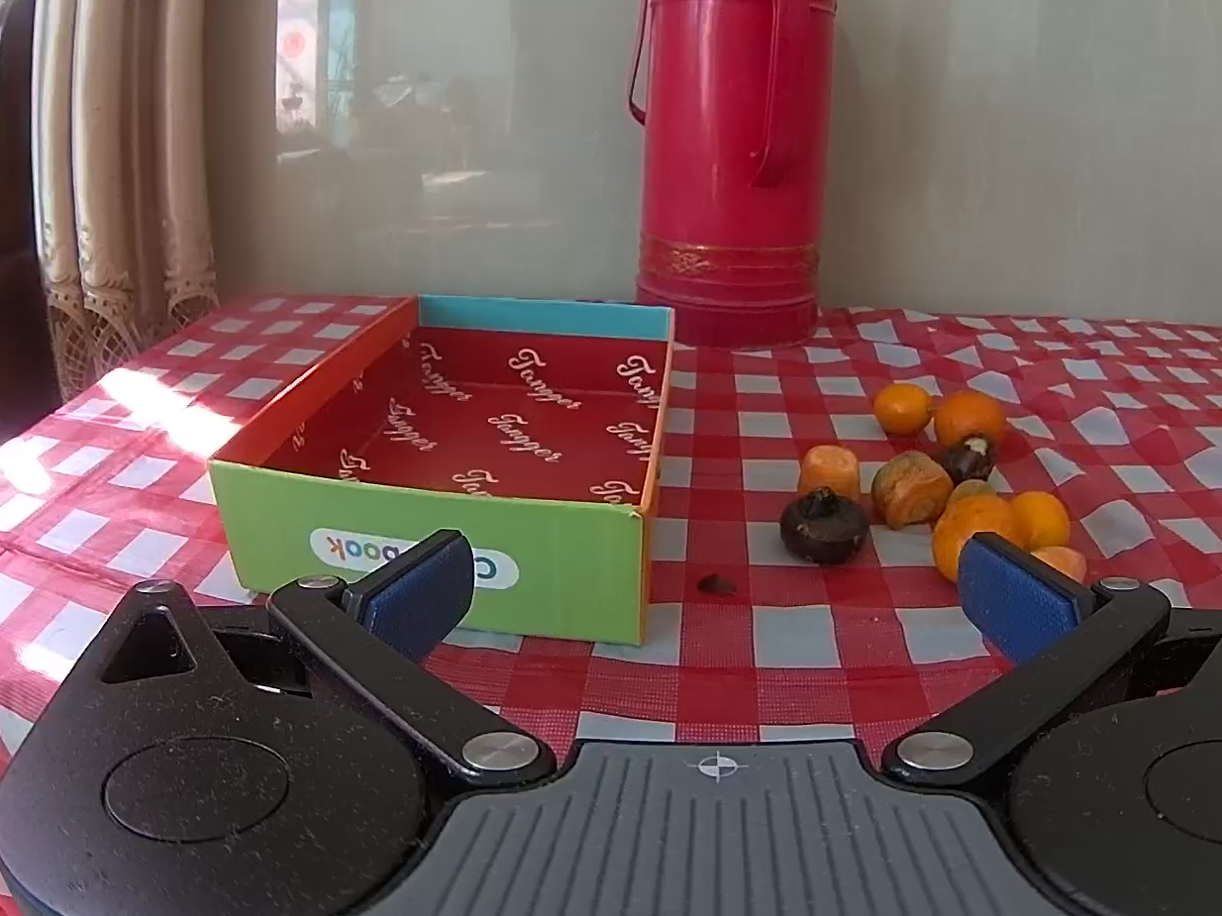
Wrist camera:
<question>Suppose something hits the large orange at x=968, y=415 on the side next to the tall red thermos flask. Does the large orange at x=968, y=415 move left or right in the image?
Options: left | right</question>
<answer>right</answer>
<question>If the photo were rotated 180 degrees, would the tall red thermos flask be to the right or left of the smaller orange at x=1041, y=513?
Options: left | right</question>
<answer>right</answer>
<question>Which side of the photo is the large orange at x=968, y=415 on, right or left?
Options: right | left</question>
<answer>right</answer>
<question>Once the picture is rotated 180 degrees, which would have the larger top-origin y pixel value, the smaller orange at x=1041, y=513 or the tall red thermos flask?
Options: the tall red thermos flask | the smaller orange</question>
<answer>the tall red thermos flask</answer>
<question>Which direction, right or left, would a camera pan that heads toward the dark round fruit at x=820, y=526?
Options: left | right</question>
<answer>right</answer>
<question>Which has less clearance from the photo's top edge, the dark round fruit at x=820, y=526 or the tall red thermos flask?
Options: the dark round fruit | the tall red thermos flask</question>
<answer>the tall red thermos flask</answer>
